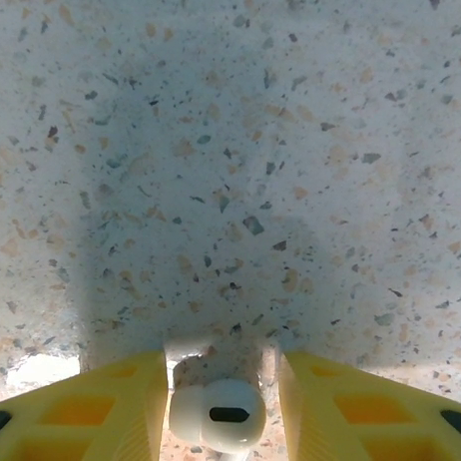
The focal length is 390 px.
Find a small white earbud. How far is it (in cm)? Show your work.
Pixel: (217, 414)
Edge pixels: (170, 416), (265, 416)
Span in the image = 265 - 170 = 95 px
Real span ≈ 2.2 cm
Distance from the camera = focal length · real span / span in the image = 390 · 2.2 / 95 = 9.0 cm
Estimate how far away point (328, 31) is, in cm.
7.4
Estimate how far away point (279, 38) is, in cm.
7.4
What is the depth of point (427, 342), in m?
0.096
